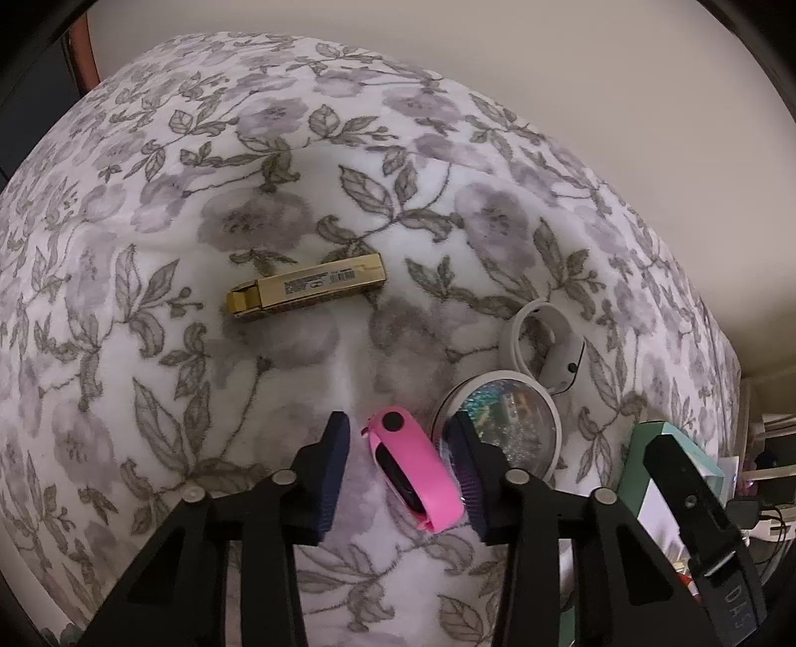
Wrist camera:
<question>How wide do my fingers need to spread to hold the gold bar-shaped case? (Unit: metres)</question>
<answer>approx. 0.018 m</answer>
<question>Any idea how far the gold bar-shaped case at (336, 279) is from the floral blanket at (228, 160)? (Unit: metres)</question>
<answer>approx. 0.145 m</answer>
